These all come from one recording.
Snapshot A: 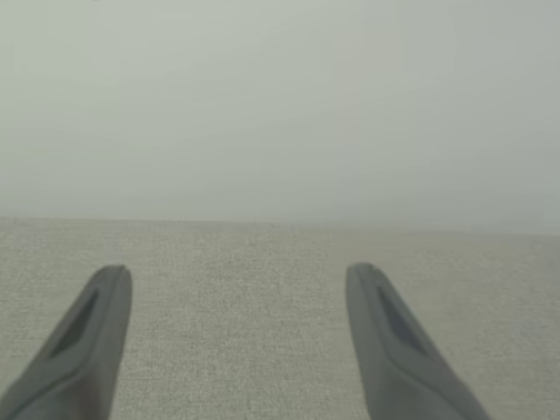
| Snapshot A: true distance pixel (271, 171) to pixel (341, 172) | 8.8 cm. |
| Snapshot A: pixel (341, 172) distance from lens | 69.0 cm. |
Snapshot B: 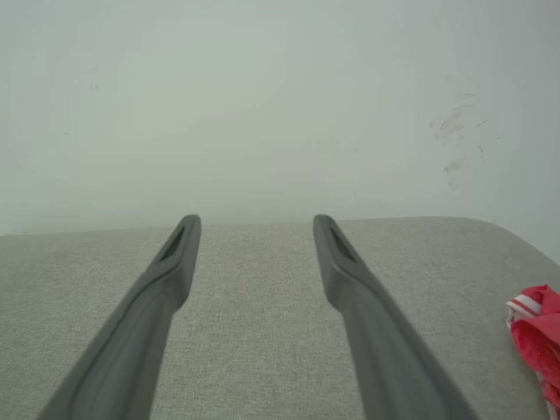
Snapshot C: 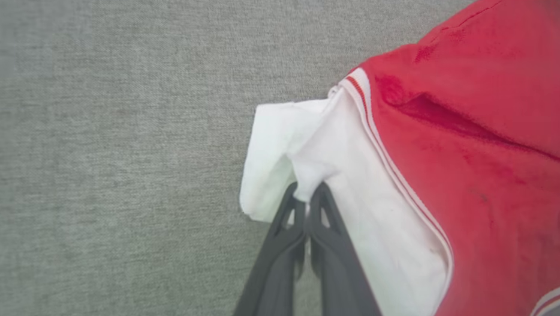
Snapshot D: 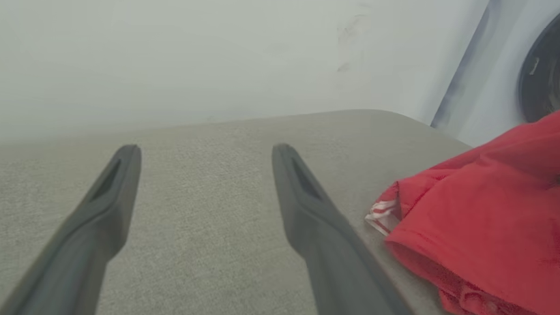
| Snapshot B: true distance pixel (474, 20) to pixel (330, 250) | 64.5 cm. |
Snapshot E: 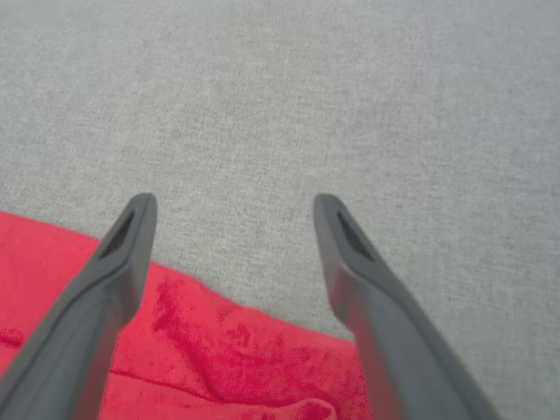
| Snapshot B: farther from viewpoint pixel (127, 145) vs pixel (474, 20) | Pixel (127, 145). |
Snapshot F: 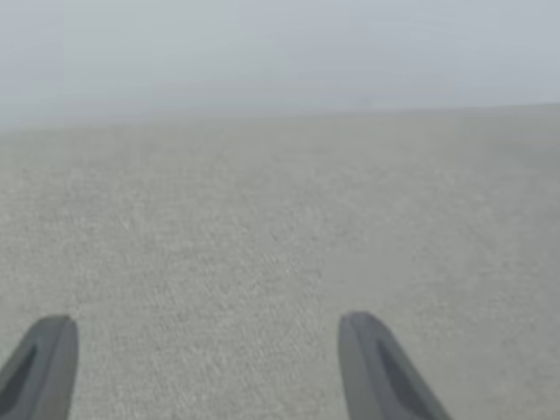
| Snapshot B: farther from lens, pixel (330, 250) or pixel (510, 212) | Pixel (510, 212). |
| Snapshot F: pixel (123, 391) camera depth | 26.8 cm. |
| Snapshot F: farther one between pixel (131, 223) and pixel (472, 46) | Pixel (472, 46). |
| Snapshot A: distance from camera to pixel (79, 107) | 61.5 cm. |
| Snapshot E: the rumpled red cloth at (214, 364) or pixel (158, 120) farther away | Pixel (158, 120). |
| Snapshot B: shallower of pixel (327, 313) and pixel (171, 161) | Pixel (327, 313). |
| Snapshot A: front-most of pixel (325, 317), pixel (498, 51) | Pixel (325, 317). |
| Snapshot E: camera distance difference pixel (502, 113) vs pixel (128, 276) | 18.9 cm. |
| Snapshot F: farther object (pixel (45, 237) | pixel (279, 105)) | Pixel (279, 105). |
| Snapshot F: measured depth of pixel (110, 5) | 60.4 cm. |
